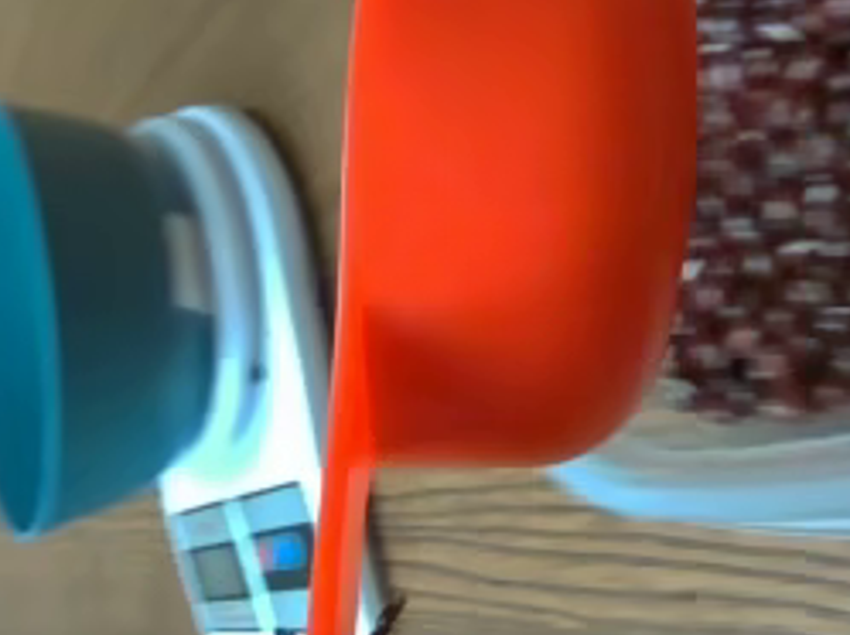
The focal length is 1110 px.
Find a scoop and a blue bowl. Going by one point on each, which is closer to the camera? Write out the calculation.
Scoop: at (517, 203), depth ~ 9.2 cm
Blue bowl: at (83, 353), depth ~ 35.6 cm
Depths: 9.2 < 35.6
Closer: scoop
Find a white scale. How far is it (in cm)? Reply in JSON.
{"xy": [244, 483], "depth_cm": 43.3}
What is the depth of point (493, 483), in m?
0.329
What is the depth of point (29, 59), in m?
0.753
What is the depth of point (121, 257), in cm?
36.8
